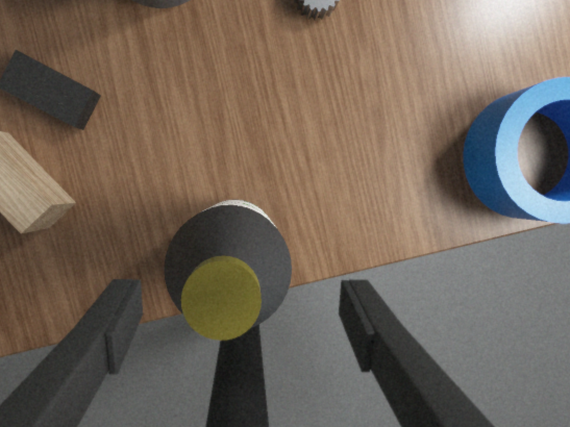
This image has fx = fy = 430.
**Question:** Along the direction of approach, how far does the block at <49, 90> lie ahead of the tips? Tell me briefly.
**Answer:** 0.239 meters from the fingertips.

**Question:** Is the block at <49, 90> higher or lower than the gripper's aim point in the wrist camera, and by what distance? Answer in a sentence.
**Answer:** Go 0.052 meters up.

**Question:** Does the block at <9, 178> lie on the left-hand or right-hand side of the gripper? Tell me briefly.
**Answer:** From what I can see, left.

